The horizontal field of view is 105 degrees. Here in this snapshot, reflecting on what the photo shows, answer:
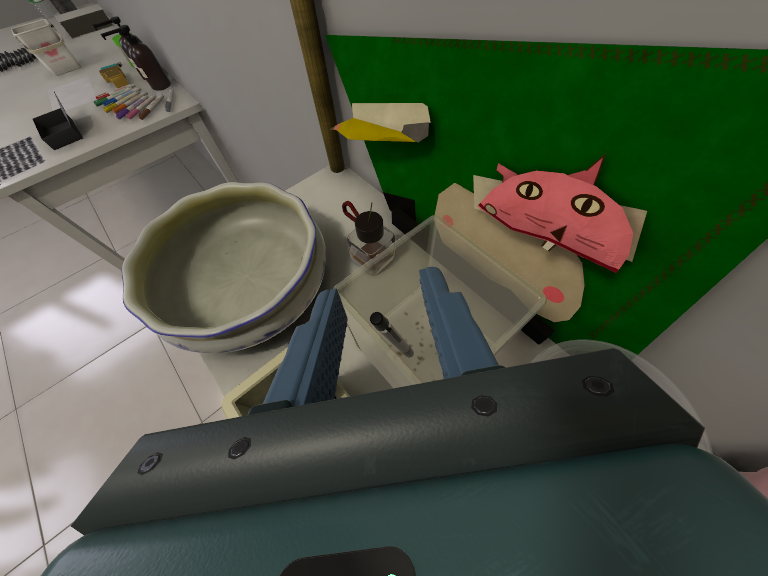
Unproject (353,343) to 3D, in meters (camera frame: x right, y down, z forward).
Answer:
(-0.033, 0.060, 0.320)

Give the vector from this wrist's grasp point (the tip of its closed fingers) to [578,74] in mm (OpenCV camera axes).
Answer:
(113, -127, 17)

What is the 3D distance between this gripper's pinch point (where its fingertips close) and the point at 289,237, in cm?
27.0

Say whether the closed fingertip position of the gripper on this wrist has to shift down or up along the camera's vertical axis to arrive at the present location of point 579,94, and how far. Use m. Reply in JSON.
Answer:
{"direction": "up", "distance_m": 0.118}

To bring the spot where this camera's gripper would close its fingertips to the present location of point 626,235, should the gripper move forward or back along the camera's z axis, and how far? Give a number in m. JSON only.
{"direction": "forward", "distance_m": 0.033}

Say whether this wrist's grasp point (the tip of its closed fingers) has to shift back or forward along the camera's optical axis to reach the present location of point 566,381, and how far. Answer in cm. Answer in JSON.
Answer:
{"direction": "back", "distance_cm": 9.6}

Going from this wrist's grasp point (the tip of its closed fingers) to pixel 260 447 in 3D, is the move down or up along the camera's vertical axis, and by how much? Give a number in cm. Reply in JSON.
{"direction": "down", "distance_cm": 2.9}

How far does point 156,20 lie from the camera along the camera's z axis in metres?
0.83

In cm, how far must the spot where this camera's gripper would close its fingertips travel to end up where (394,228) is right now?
25.9

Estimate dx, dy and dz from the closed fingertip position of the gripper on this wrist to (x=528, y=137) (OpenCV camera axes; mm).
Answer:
(105, -112, 58)

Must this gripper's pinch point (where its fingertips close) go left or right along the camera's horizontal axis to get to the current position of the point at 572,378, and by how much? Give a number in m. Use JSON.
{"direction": "right", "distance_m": 0.037}

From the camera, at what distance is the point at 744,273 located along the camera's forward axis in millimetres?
169

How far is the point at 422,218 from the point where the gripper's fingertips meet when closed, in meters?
0.24

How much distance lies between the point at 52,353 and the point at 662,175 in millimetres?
2171

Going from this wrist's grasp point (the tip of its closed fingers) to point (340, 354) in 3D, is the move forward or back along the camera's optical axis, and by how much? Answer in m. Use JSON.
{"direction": "back", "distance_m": 0.022}

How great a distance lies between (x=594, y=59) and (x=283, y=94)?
47.8cm

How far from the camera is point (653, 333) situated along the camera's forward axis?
22.3 cm

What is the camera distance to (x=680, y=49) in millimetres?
136

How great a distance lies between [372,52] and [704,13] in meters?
0.23

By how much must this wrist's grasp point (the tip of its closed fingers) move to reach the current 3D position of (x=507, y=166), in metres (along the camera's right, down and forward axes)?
(0.101, -0.102, 0.084)
